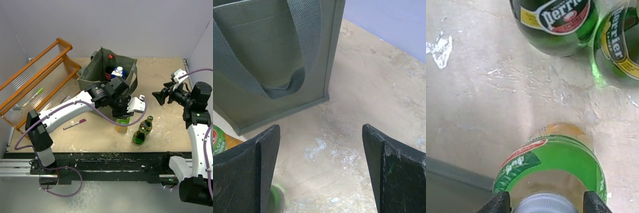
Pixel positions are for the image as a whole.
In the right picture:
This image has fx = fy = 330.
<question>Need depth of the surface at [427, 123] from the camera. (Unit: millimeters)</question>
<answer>363 mm</answer>
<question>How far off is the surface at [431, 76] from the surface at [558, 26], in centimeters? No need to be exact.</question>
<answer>18 cm</answer>
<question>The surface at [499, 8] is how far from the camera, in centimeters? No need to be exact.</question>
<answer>35 cm</answer>
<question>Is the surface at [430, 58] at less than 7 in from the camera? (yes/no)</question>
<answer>No</answer>
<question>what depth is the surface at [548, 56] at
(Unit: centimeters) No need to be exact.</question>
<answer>34 cm</answer>
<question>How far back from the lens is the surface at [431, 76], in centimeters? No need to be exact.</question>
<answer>36 cm</answer>
